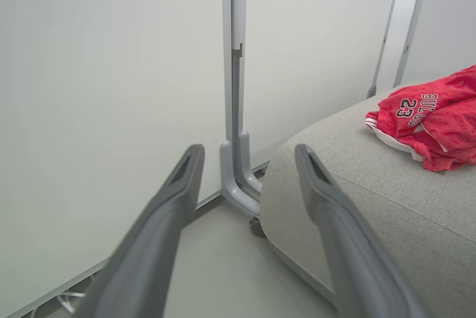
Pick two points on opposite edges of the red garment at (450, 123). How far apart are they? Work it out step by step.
Real span ≈ 13.9 cm
Opposite edges: (437, 80), (463, 164)
Span in pixels = √((463 − 437)² + (164 − 80)²) = 88 px
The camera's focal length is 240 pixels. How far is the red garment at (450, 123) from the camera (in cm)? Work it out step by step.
Distance from the camera = focal length × real span ÷ span in pixels = 240 × 13.9 ÷ 88 = 37.9 cm
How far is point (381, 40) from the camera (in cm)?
130.8
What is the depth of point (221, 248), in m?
0.646
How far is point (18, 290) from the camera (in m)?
0.409
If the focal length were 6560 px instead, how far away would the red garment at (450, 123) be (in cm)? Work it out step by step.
Distance from the camera = focal length × real span ÷ span in pixels = 6560 × 13.9 ÷ 88 = 1036.2 cm
